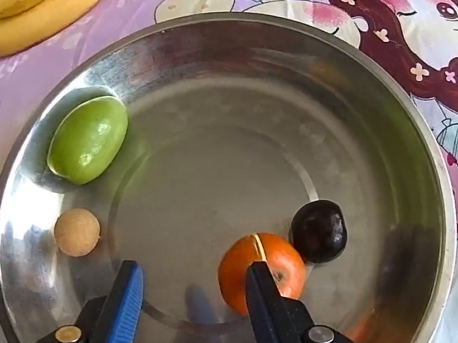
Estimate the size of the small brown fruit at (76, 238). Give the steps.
Physical span ~ 2.6 cm
Edges: (76, 208), (76, 256)
Apparent span = 256 - 208 = 48 px
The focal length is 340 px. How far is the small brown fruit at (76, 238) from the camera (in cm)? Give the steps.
Depth = focal length * physical span / apparent span = 340 * 2.6 / 48 = 18.4 cm
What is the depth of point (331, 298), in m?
0.149
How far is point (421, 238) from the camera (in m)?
0.132
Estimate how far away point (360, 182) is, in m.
0.165
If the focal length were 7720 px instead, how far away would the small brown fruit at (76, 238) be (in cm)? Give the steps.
Depth = focal length * physical span / apparent span = 7720 * 2.6 / 48 = 418.2 cm
